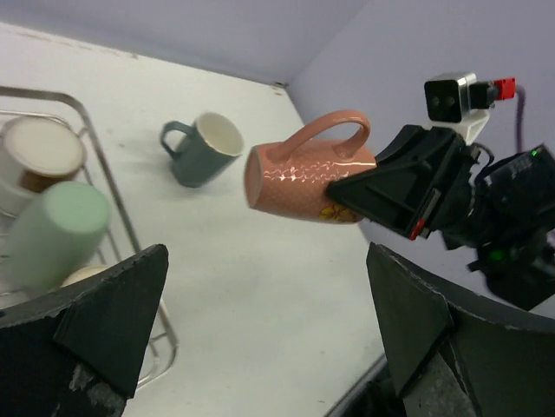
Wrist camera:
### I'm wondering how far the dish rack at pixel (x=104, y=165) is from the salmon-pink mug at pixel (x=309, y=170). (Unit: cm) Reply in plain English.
Straight-line distance, the salmon-pink mug at pixel (x=309, y=170) to the dish rack at pixel (x=104, y=165): 22.1 centimetres.

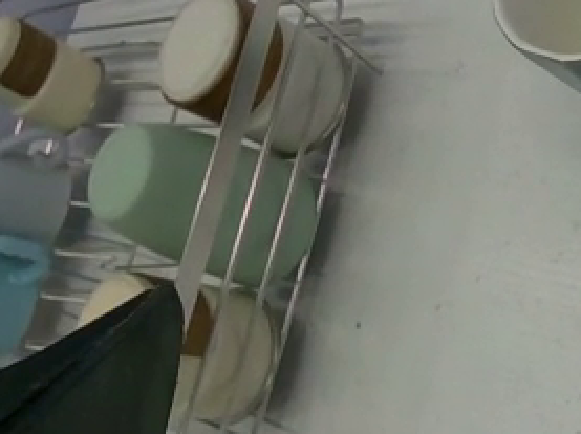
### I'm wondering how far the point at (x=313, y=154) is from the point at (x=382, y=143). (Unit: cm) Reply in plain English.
Straight-line distance, the point at (x=382, y=143) to the point at (x=313, y=154): 5.1 centimetres.

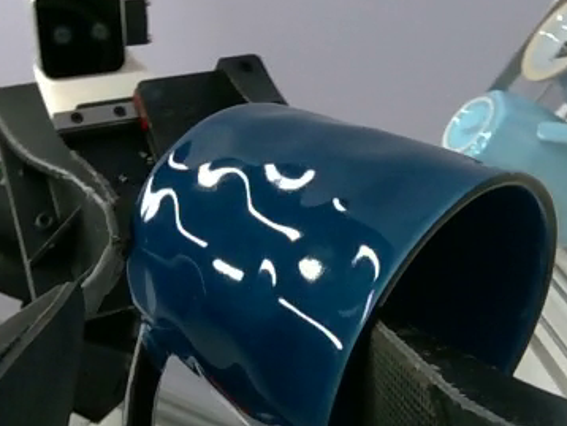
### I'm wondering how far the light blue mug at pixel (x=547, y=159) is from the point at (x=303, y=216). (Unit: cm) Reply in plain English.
Straight-line distance, the point at (x=303, y=216) to the light blue mug at pixel (x=547, y=159): 34.6 centimetres.

